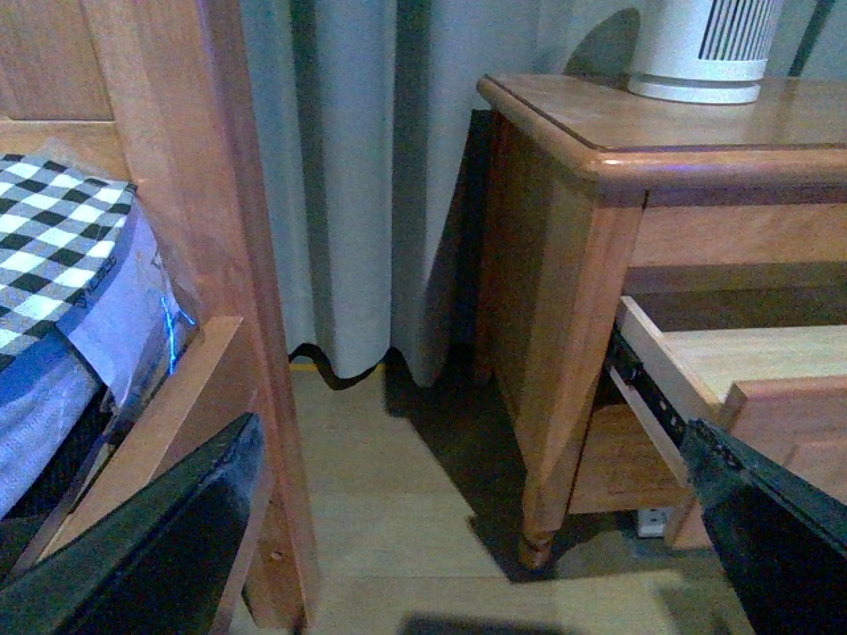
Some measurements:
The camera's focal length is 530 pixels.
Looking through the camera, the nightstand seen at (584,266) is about 39.6 centimetres away.
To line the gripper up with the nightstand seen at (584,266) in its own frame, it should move 11.3 centimetres right and 9.1 centimetres down.
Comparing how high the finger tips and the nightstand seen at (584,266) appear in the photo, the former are lower.
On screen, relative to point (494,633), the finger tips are higher.
